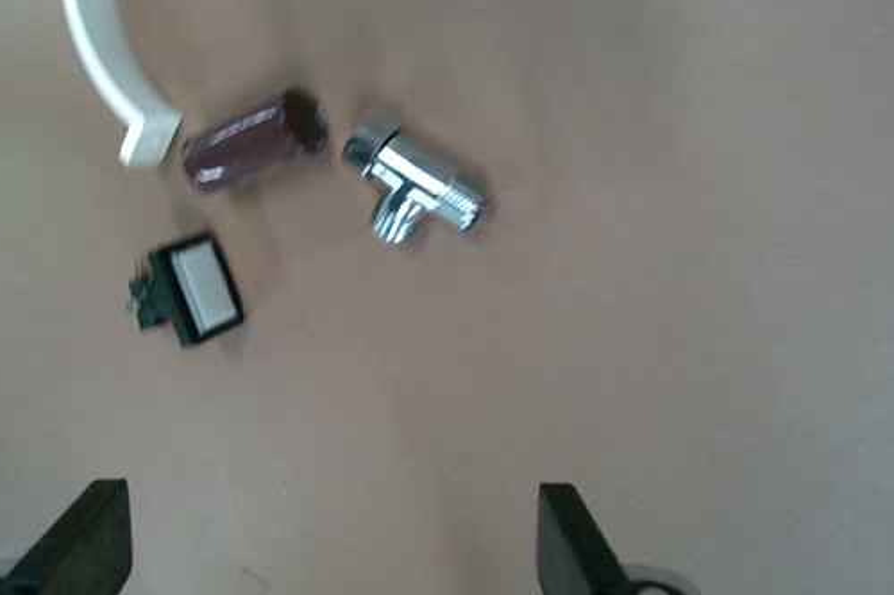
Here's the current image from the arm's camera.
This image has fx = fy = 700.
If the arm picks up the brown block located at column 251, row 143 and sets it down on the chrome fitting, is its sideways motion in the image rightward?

Yes

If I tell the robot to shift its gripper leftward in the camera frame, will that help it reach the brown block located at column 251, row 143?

Yes

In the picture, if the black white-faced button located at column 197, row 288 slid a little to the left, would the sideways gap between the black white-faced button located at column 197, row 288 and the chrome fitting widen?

Yes

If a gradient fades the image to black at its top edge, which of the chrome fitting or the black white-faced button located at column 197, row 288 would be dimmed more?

The chrome fitting

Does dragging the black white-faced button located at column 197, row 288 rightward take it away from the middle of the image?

No

